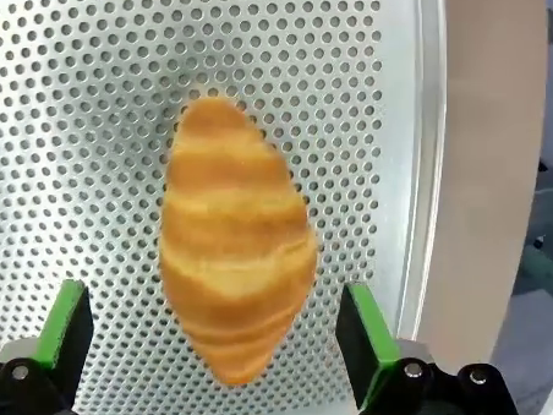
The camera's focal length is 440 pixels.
- For a two-finger grasp, how wide is the bread at pixel x=236, y=238?
- My estimate is 2.6 inches.
- What is the depth value of the bread at pixel x=236, y=238?
- Estimated at 6.5 inches.
